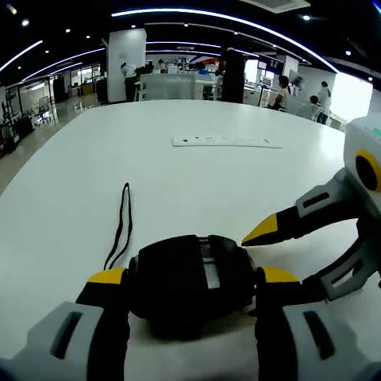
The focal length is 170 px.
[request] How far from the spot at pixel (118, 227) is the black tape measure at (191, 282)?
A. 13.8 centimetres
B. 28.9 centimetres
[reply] A
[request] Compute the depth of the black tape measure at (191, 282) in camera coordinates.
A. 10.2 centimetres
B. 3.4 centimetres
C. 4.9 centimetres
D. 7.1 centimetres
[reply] D
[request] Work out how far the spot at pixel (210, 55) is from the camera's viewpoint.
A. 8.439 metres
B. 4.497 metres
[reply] B
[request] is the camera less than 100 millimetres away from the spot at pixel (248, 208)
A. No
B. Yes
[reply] A
